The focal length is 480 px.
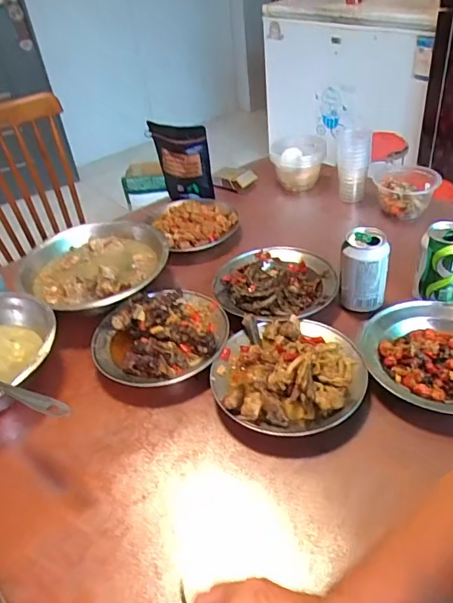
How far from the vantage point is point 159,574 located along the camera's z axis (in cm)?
45.4

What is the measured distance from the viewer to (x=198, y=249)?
2.824 feet

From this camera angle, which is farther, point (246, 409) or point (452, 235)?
point (452, 235)

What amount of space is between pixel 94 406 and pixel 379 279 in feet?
1.407

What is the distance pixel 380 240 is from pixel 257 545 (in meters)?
0.418

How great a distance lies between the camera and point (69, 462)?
557 mm

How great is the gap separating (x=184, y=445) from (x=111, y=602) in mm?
174

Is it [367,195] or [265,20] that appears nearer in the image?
[367,195]

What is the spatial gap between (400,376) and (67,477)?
412 mm

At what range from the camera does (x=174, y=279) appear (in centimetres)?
86.4

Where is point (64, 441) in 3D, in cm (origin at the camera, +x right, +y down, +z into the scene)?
(-19.7, 17.0, 58.1)

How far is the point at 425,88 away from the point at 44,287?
78.10 inches

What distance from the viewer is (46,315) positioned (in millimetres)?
686

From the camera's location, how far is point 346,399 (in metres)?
0.570

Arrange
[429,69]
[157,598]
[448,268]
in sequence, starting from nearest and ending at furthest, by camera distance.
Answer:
[157,598], [448,268], [429,69]

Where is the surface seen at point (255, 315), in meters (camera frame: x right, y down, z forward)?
(0.042, 0.020, 0.699)

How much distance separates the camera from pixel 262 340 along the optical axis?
663 millimetres

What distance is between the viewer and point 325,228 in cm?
92.7

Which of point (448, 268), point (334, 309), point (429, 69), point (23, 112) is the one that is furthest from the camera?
point (429, 69)

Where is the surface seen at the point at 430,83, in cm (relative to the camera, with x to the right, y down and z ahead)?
(88.3, -94.5, 206.8)

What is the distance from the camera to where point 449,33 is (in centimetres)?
184.8

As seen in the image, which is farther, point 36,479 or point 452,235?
point 452,235

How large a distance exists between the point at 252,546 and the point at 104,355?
1.063 feet
